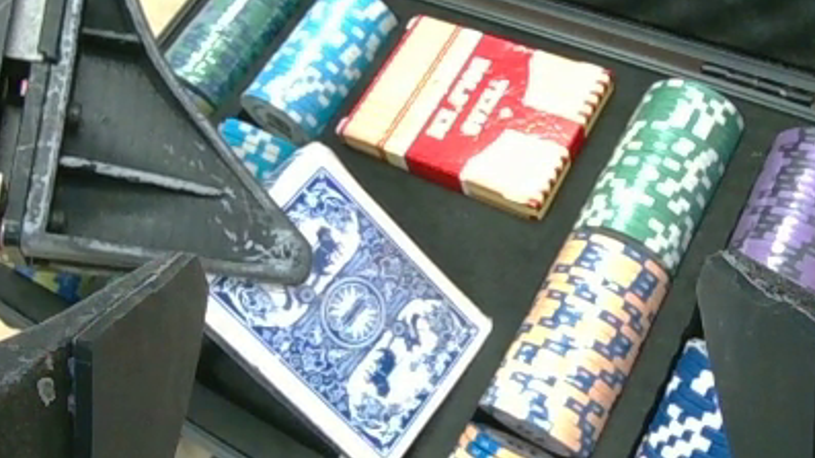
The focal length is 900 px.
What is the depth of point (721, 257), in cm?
14.1
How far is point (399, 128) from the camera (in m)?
0.351
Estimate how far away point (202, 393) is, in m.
0.321
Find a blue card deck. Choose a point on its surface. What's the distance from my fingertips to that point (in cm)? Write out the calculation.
Where the fingertips would meet: at (450, 268), depth ≈ 15.0 cm
Blue card deck: at (356, 341), depth ≈ 30.1 cm
Ahead = object depth - fingertip depth = 30.1 - 15.0 = 15.1 cm
Right of the fingertips ≈ -3.4 cm
Down from the fingertips ≈ 4.0 cm
Total distance = sqrt(ahead^2 + right^2 + down^2) = sqrt(15.1^2 + (-3.4)^2 + 4.0^2) = 16.0 cm
